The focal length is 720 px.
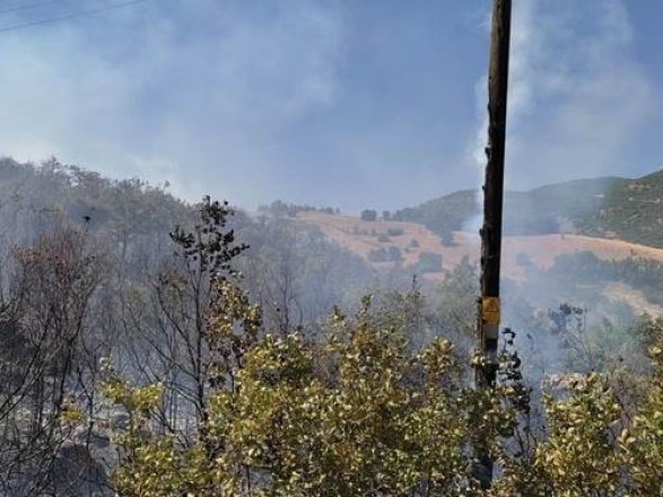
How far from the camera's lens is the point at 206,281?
18.5m

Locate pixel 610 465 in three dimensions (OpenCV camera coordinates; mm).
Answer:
(1270, 993, 3337)

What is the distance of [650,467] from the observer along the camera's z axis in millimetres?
3105

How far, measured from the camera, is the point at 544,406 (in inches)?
148

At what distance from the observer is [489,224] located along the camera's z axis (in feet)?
18.1

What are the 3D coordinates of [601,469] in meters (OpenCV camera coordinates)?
(1.23, 1.01, 3.35)

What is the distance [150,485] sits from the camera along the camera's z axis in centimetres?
345

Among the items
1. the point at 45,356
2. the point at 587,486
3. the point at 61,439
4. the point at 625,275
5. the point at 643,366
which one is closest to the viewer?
the point at 587,486

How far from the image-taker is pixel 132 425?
13.4 ft

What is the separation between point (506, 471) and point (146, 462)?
6.10 ft

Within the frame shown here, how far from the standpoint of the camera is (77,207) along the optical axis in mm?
70869

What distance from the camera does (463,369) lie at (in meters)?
4.84

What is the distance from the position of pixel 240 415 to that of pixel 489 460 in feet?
5.19

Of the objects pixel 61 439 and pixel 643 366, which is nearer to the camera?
pixel 61 439

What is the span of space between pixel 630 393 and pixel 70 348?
11.9 m

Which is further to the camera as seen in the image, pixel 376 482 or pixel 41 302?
pixel 41 302

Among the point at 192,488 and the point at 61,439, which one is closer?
the point at 192,488

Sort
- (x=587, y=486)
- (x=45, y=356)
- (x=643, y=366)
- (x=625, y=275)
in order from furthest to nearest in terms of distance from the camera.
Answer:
1. (x=625, y=275)
2. (x=643, y=366)
3. (x=45, y=356)
4. (x=587, y=486)

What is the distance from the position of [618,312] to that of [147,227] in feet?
140

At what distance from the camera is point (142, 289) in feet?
121

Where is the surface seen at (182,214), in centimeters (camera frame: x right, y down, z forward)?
(-1519, -350, 7220)

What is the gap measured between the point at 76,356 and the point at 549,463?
11.4 m

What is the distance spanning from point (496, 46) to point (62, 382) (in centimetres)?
642
